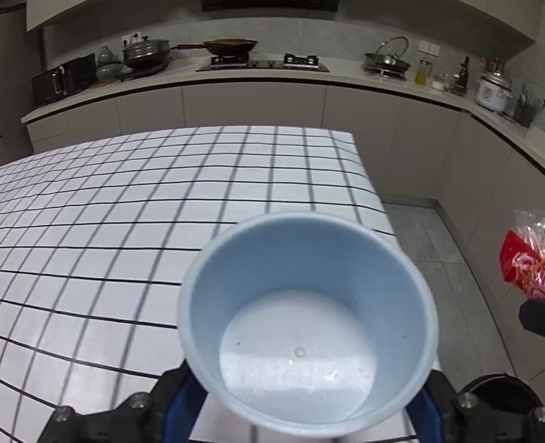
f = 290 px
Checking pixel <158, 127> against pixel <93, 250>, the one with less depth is pixel <93, 250>.
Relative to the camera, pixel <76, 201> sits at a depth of 31.9 cm.
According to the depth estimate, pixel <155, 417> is 6.6 cm from the camera.
